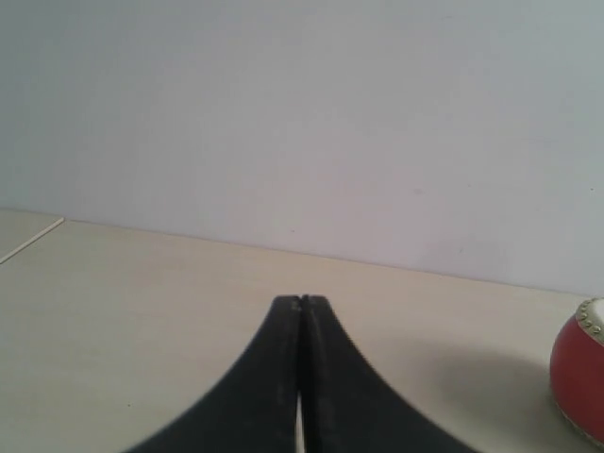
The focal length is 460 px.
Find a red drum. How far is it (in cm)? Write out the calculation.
Location: (578, 354)
Edge pixels: (577, 310), (577, 427)
Size in the image = 427 - 310 = 117 px
Actual size ~ 10.5 cm
Depth = focal length * actual size / size in the image = 460 * 10.5 / 117 = 41.3 cm
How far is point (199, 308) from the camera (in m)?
0.539
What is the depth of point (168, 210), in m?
0.711
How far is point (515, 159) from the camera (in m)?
0.648
